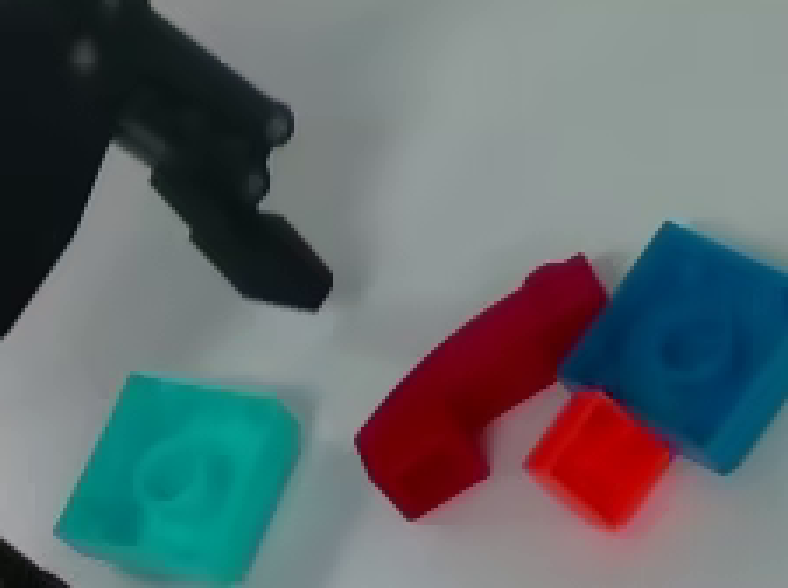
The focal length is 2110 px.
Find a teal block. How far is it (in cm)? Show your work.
Position in the image: (183, 477)
Endpoints: (139, 576), (230, 387)
Apparent span = sqrt((230 - 139)^2 + (576 - 387)^2) = 210 px
Real span: about 3.5 cm
Depth = focal length * real span / apparent span = 2110 * 3.5 / 210 = 35.2 cm
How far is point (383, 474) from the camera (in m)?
0.338
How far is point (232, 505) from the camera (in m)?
0.351
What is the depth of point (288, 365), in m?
0.374
